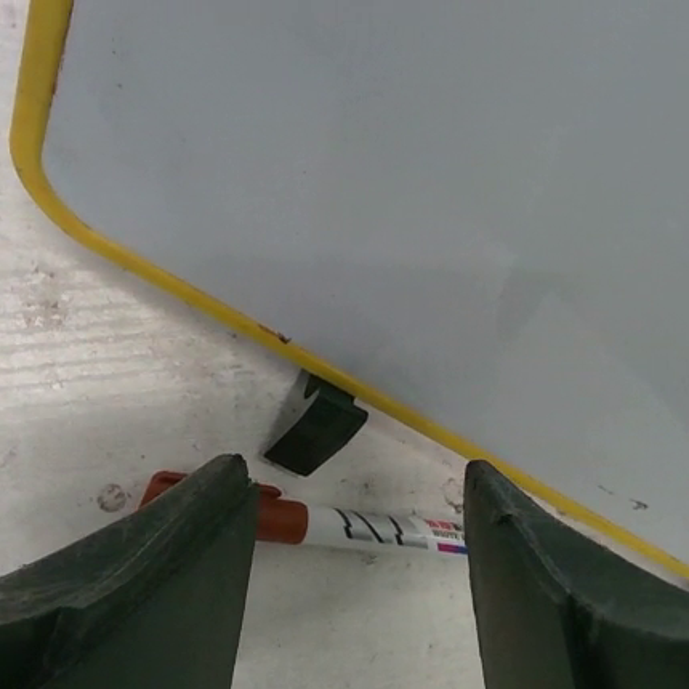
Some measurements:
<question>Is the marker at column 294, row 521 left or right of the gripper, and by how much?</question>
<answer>0.016 m to the left</answer>
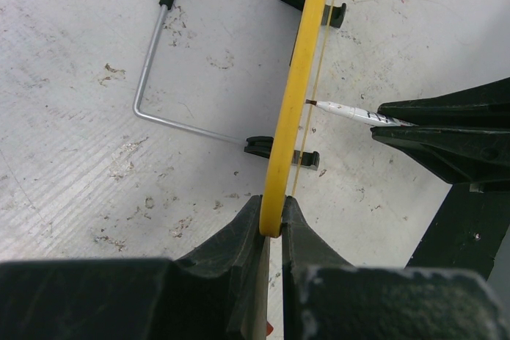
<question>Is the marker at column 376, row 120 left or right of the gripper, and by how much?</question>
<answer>0.072 m to the right</answer>
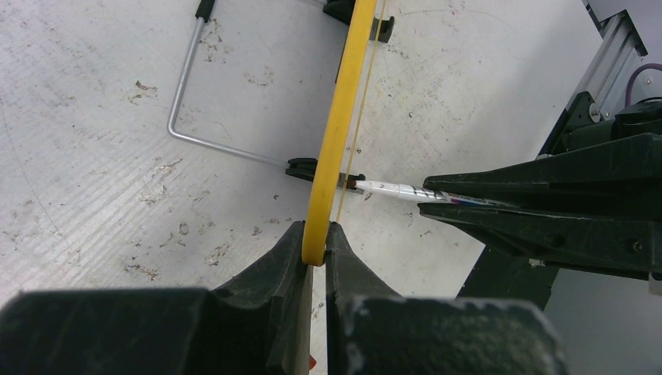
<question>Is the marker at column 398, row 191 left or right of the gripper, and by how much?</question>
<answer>0.049 m to the right</answer>
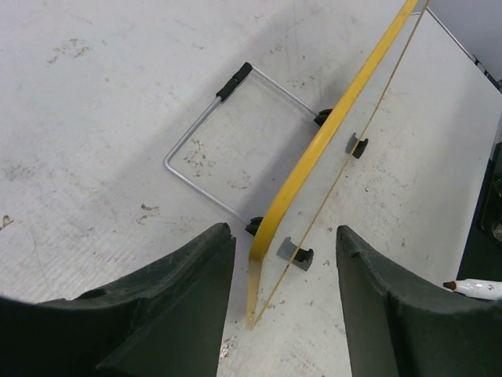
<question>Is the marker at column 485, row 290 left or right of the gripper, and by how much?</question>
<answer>0.091 m to the right</answer>
